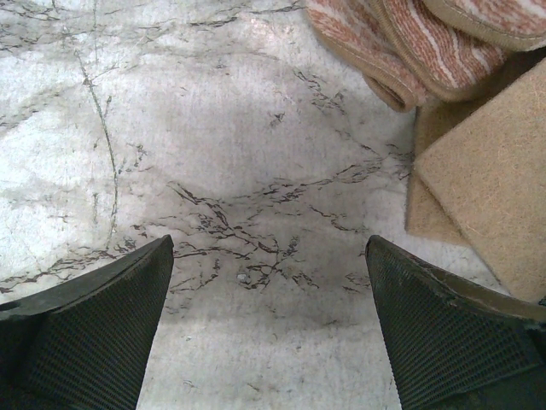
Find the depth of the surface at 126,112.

About 198 mm

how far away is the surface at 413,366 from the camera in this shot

About 101 mm

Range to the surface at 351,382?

About 166 mm

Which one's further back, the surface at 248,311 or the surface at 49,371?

The surface at 248,311

